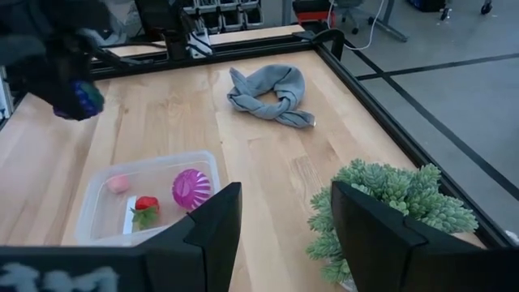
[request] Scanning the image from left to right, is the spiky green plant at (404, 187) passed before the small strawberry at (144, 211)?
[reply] no
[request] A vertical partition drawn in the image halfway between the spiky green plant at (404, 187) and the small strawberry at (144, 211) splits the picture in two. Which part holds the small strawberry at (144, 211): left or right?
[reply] left
